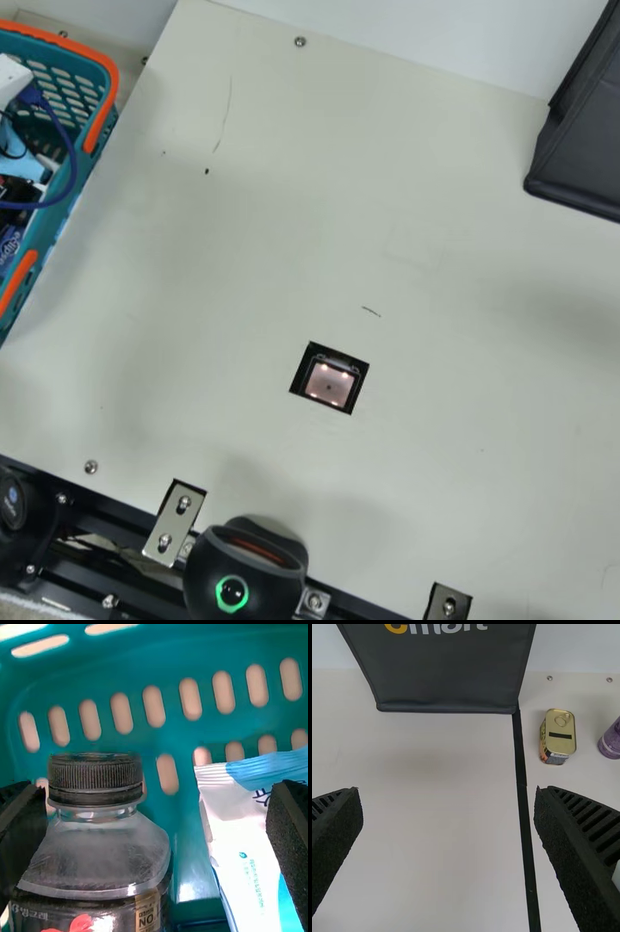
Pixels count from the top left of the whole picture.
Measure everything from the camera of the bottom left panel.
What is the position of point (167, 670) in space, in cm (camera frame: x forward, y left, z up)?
(15.9, -0.7, 5.7)

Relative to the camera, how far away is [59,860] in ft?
0.37

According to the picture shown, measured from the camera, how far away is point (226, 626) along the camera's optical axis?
0.15m

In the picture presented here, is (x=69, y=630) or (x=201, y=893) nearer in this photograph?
(x=69, y=630)

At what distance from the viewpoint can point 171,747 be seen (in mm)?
166

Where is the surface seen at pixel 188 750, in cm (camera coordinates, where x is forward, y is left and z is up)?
(16.5, -1.9, 1.5)

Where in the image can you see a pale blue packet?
(258, 855)

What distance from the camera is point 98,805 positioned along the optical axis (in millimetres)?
115

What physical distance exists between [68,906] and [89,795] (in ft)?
0.12

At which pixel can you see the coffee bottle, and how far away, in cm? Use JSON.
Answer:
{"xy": [95, 855], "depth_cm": 11.3}

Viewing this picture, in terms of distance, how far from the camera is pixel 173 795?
0.17m

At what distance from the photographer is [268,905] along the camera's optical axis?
12.8 cm

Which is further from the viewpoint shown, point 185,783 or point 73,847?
point 185,783

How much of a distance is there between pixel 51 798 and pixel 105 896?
41 millimetres

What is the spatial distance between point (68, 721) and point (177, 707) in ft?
0.19

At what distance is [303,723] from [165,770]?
0.08 meters

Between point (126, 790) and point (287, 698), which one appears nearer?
point (126, 790)

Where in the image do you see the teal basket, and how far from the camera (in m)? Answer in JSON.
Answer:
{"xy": [202, 650], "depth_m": 0.156}

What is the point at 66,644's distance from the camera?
140mm

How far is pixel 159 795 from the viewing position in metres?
0.17
